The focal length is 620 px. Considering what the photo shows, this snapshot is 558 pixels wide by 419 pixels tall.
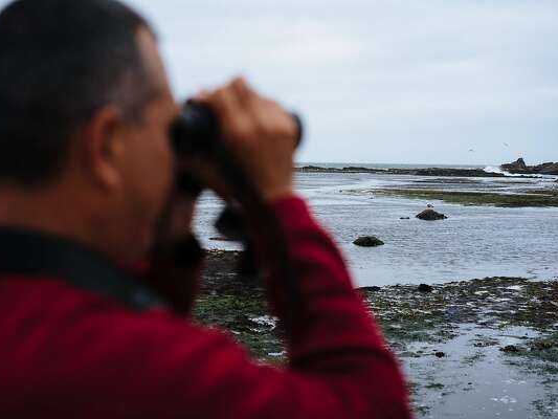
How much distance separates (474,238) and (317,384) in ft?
88.1

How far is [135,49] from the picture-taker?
1209 mm

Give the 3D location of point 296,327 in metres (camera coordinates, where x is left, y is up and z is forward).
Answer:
(-0.04, -0.25, 1.29)

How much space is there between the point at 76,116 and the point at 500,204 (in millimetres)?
48463

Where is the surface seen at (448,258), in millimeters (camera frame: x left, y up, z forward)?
(-5796, -1664, 21169)

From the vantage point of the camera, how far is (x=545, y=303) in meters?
14.0

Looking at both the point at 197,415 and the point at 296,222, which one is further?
the point at 296,222

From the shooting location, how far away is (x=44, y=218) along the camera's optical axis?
3.68ft

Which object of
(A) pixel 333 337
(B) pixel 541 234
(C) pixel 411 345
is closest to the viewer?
(A) pixel 333 337

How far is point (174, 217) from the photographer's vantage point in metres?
1.52

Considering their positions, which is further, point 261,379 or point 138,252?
point 138,252

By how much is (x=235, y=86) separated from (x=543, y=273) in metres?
18.8

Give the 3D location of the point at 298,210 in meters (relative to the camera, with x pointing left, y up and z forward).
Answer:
(-0.04, 0.00, 1.33)

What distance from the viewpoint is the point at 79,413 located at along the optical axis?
0.97m

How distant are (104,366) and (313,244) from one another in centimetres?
53

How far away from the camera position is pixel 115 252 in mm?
1213

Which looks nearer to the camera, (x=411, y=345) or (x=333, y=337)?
(x=333, y=337)

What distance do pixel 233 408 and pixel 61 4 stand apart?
80 cm

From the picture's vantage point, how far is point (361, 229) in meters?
29.4

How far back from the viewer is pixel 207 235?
27040 mm

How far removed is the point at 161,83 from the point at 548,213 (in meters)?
42.5

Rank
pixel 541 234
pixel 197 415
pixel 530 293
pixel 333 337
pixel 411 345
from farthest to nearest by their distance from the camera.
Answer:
pixel 541 234, pixel 530 293, pixel 411 345, pixel 333 337, pixel 197 415

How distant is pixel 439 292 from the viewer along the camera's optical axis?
49.8ft
